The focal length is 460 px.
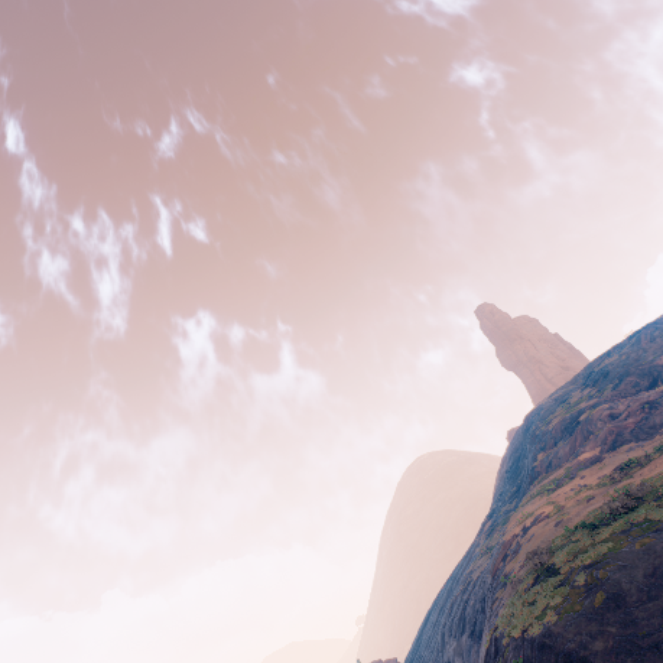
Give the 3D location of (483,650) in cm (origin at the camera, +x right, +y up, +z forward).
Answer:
(672, -1442, 2210)

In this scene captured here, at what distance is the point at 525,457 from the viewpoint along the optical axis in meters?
61.1

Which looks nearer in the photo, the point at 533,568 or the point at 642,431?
the point at 533,568

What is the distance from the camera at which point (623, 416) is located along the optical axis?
41.4 m

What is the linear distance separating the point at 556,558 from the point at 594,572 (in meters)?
2.90

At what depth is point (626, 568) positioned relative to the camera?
16.4 meters

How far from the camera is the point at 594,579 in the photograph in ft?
54.5

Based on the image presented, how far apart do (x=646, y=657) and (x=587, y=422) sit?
113 feet

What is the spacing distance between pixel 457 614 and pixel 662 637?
27.8 metres

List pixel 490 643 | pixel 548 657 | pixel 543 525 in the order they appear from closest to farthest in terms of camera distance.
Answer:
1. pixel 548 657
2. pixel 490 643
3. pixel 543 525

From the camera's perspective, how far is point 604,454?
125ft

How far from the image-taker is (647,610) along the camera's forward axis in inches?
574

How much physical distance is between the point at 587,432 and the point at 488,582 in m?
20.0

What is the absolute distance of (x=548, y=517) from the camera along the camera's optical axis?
29425 millimetres

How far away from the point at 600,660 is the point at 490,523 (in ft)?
149

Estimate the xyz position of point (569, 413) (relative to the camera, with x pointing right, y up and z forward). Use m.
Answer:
(24.54, -8.49, 50.68)

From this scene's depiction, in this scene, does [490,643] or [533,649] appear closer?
[533,649]

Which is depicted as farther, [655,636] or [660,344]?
[660,344]

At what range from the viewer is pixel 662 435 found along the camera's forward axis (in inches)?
1412

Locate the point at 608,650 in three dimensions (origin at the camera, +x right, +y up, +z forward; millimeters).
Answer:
(7654, -8896, 13912)

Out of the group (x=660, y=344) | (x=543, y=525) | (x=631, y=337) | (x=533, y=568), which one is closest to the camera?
(x=533, y=568)

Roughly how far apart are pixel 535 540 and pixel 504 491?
35923mm

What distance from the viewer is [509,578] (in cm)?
2353
